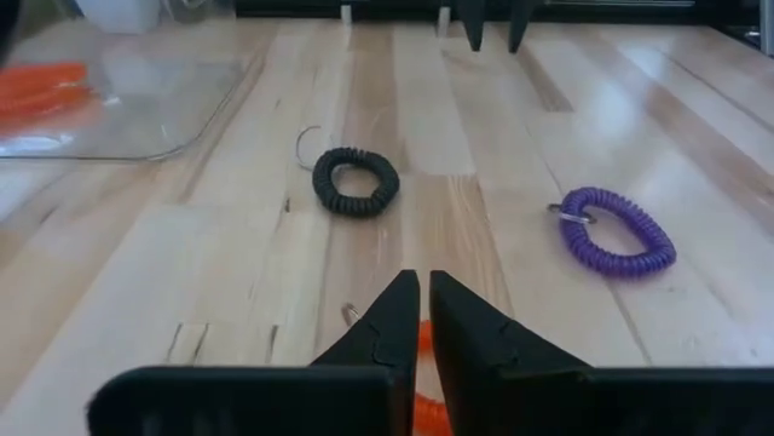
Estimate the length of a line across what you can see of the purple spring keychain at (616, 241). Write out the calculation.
True size ~ 5.2 cm
Opposite edges: (568, 192), (648, 273)
Apparent size = sqrt((648 - 568)**2 + (273 - 192)**2) = 114 px
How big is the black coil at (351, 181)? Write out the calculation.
True size ~ 4.6 cm
Opposite edges: (312, 174), (396, 191)
Apparent size = sqrt((396 - 312)**2 + (191 - 174)**2) = 86 px
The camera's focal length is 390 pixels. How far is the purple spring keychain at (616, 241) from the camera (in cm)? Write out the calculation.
Distance from the camera = focal length * true size / apparent size = 390 * 5.2 / 114 = 17.8 cm
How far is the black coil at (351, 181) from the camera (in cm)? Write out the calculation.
Distance from the camera = focal length * true size / apparent size = 390 * 4.6 / 86 = 20.9 cm
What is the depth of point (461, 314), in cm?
7.8
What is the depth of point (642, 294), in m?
0.163
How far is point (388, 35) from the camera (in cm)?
39.6
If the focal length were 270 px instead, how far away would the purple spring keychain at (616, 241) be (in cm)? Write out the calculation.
Distance from the camera = focal length * true size / apparent size = 270 * 5.2 / 114 = 12.3 cm
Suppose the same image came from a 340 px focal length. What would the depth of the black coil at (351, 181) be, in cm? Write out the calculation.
Distance from the camera = focal length * true size / apparent size = 340 * 4.6 / 86 = 18.2 cm
